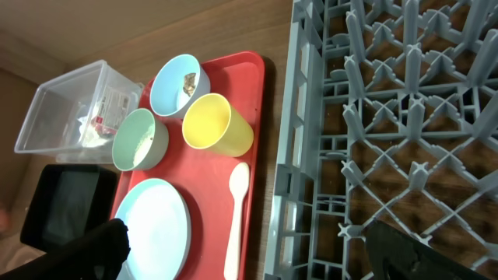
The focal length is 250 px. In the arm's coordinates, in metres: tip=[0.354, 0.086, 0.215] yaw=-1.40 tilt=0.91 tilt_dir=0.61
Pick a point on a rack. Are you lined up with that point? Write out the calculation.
Rack: pixel (389, 117)
Going straight down, the gripper lands at: (343, 234)
Error right in the image ≈ 0.065 m
Error up in the image ≈ 0.121 m
Image right, in the arm's axes = (cos(yaw), sin(yaw)) = (cos(-1.40), sin(-1.40)) = (0.170, -0.985)
Image up, in the arm's axes = (-sin(yaw), cos(yaw)) = (0.985, 0.170)
Move = error right × image right + error up × image up = 0.065 × (0.170, -0.985) + 0.121 × (0.985, 0.170) = (0.130, -0.043) m
Goal = tip + move = (0.354, 0.086) + (0.130, -0.043) = (0.484, 0.043) m
Length of the move = √(0.130² + (-0.043)²) = 0.137 m
Lined up (within 0.02 m)? 0.137 ≥ 0.02, so no
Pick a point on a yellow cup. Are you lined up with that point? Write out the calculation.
Yellow cup: pixel (214, 124)
Going straight down, the gripper lands at: (343, 234)
Error right in the image ≈ -0.152 m
Error up in the image ≈ 0.148 m
Image right, in the arm's axes = (cos(yaw), sin(yaw)) = (cos(-1.40), sin(-1.40)) = (0.170, -0.985)
Image up, in the arm's axes = (-sin(yaw), cos(yaw)) = (0.985, 0.170)
Move = error right × image right + error up × image up = -0.152 × (0.170, -0.985) + 0.148 × (0.985, 0.170) = (0.120, 0.175) m
Goal = tip + move = (0.354, 0.086) + (0.120, 0.175) = (0.474, 0.261) m
Length of the move = √(0.120² + 0.175²) = 0.212 m
Lined up (within 0.02 m)? 0.212 ≥ 0.02, so no
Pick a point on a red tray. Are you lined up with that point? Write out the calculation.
Red tray: pixel (253, 78)
Going straight down, the gripper lands at: (343, 234)
Error right in the image ≈ -0.112 m
Error up in the image ≈ 0.240 m
Image right, in the arm's axes = (cos(yaw), sin(yaw)) = (cos(-1.40), sin(-1.40)) = (0.170, -0.985)
Image up, in the arm's axes = (-sin(yaw), cos(yaw)) = (0.985, 0.170)
Move = error right × image right + error up × image up = -0.112 × (0.170, -0.985) + 0.240 × (0.985, 0.170) = (0.217, 0.151) m
Goal = tip + move = (0.354, 0.086) + (0.217, 0.151) = (0.571, 0.237) m
Length of the move = √(0.217² + 0.151²) = 0.264 m
Lined up (within 0.02 m)? 0.264 ≥ 0.02, so no
